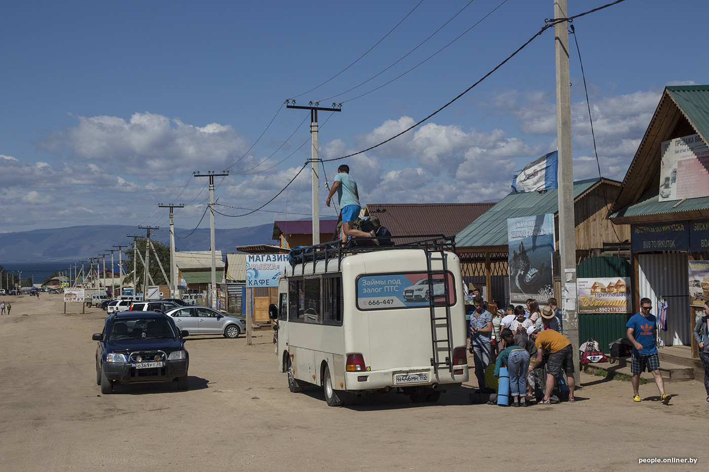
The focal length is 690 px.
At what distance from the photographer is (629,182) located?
16.5m

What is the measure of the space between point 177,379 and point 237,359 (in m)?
8.38

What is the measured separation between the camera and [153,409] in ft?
41.8

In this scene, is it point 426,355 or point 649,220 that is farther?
point 649,220

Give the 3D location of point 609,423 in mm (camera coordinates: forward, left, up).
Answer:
(9922, -3676, -2701)

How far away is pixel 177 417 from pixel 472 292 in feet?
52.3

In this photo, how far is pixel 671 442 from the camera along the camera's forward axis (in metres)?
8.30

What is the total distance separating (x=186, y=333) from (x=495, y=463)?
31.9ft

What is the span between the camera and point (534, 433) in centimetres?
920

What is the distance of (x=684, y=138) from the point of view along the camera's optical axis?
14789 millimetres

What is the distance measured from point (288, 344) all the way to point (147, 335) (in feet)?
10.9

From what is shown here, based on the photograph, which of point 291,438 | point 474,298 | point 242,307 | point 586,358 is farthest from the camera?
point 242,307

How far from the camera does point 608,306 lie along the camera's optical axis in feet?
55.5

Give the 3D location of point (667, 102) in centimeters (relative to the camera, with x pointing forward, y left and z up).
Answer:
(1500, -681, 290)

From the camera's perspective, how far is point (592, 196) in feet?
77.9

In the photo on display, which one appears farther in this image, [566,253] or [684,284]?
[684,284]

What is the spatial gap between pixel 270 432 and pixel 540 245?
10.6 metres

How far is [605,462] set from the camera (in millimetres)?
7379

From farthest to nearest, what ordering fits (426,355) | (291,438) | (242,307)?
(242,307)
(426,355)
(291,438)

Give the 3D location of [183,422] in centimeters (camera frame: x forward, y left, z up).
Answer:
(1121, 278, -304)

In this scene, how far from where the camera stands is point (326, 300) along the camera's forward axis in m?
12.4

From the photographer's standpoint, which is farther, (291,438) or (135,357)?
(135,357)

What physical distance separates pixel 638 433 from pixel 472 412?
3.02 meters
